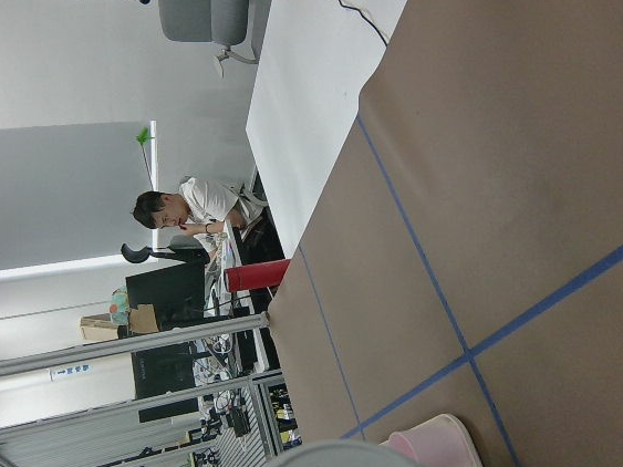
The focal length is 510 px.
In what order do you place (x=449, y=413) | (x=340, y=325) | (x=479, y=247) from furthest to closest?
(x=340, y=325)
(x=449, y=413)
(x=479, y=247)

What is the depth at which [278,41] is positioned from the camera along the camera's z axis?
138.9 centimetres

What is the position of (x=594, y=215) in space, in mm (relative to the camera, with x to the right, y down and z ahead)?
(243, -16, 444)

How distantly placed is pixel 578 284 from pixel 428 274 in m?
0.235

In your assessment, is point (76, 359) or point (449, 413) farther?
point (76, 359)

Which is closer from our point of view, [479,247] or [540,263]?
[540,263]

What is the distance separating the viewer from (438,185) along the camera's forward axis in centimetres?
64.2

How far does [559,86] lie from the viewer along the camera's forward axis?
0.459 metres

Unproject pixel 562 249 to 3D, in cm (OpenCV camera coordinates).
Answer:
(23.3, 1.5, 48.0)

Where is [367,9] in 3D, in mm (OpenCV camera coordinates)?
(103, -411, 938)

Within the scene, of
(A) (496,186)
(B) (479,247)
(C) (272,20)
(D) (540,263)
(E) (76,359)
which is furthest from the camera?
(C) (272,20)

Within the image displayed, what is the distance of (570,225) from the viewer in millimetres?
468

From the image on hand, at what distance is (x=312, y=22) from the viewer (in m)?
1.168

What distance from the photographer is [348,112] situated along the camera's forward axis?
1066 millimetres

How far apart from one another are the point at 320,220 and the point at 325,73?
0.354m

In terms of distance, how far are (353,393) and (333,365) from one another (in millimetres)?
86

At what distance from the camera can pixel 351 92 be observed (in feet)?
3.409

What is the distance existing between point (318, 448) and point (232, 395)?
6.924ft

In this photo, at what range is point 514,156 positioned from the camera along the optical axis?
1.708ft

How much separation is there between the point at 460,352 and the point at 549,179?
10.13 inches

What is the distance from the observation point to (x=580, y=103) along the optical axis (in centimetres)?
44.2

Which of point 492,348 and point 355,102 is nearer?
point 492,348
